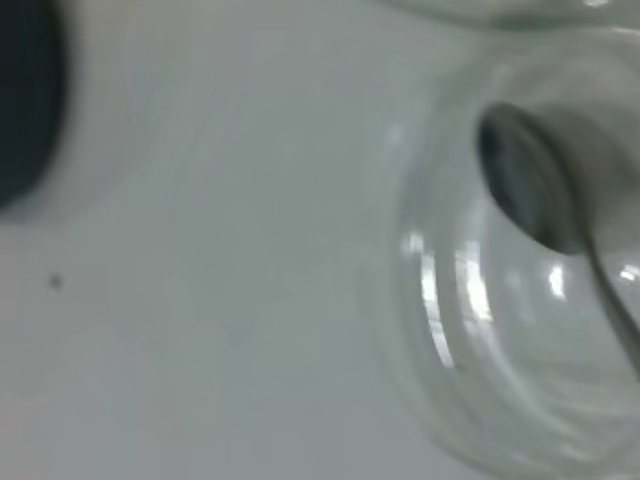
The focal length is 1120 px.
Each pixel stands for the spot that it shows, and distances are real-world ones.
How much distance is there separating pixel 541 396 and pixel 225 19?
0.411ft

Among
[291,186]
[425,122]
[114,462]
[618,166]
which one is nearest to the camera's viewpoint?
[618,166]

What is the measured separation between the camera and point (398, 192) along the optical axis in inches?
9.07

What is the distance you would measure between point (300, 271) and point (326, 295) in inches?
0.41

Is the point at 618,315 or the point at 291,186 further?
the point at 291,186

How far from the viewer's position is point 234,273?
0.27m

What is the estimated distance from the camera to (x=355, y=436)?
0.790 ft

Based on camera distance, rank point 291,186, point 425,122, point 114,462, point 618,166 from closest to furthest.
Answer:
point 618,166, point 425,122, point 291,186, point 114,462

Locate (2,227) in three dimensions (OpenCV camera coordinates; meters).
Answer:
(-0.100, -0.004, 0.361)

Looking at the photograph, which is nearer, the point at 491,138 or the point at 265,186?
the point at 491,138

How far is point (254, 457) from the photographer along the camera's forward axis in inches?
10.53

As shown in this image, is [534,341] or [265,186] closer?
[534,341]

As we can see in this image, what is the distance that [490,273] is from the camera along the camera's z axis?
0.21 meters

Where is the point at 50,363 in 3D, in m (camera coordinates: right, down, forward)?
(-0.081, 0.037, 0.341)

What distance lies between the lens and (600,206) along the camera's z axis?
0.622 ft

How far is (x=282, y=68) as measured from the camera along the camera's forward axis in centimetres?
25.7

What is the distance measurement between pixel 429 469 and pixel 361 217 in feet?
0.18

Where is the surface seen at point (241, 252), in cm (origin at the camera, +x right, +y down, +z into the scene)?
(-1.9, 0.3, 27.0)

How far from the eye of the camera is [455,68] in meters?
0.22

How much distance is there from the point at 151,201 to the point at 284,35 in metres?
0.07

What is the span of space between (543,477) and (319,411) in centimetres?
6.3

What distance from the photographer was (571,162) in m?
0.19

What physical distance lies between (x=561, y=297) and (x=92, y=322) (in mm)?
167
